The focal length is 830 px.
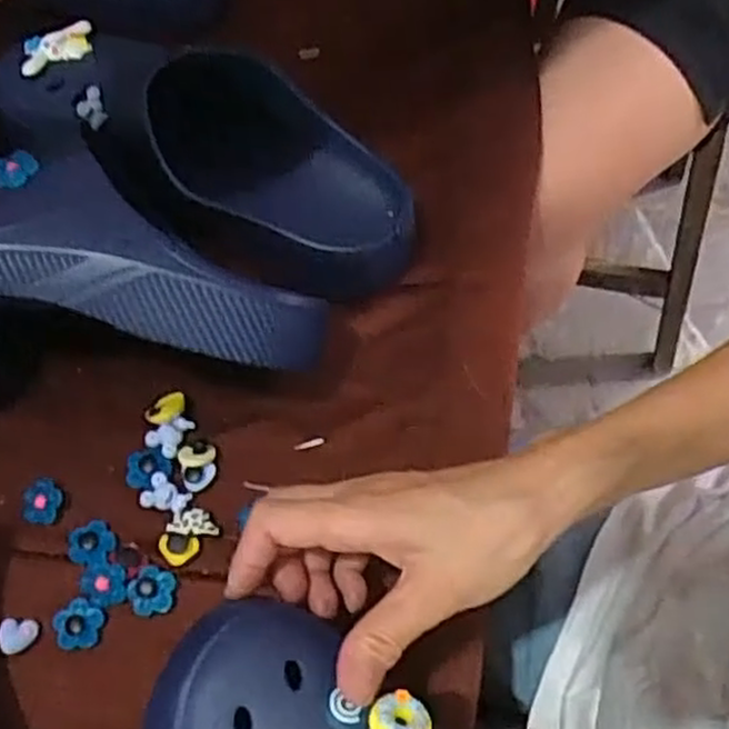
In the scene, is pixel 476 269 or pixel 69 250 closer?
pixel 69 250

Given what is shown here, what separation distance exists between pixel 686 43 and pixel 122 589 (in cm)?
55.6

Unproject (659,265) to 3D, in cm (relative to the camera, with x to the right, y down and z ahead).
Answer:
(47.6, -15.9, 138.7)

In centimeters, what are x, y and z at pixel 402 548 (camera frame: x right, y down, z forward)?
(1.5, 7.4, 33.3)

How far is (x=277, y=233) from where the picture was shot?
48.9 centimetres

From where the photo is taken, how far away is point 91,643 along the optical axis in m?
0.415

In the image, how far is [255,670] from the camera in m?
0.330

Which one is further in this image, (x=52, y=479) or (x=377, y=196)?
(x=377, y=196)

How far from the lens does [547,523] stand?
326mm

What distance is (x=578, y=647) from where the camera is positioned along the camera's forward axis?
19.63 inches

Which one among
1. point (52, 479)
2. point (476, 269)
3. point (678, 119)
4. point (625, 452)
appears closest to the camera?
point (625, 452)

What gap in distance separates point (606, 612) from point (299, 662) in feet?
0.794

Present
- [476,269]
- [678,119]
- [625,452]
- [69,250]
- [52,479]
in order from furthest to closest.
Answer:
[678,119] > [476,269] > [52,479] > [69,250] > [625,452]

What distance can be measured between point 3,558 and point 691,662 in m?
0.364

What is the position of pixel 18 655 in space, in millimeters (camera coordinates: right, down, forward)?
(-177, 148, 411)

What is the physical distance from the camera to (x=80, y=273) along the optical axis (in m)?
0.410

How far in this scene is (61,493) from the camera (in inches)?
17.87

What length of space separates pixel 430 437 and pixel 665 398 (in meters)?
0.143

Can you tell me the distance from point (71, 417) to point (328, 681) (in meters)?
0.242

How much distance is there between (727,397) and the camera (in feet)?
1.174

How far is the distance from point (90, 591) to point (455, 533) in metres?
0.210

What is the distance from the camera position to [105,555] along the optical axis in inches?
16.95

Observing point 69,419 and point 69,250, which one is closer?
point 69,250
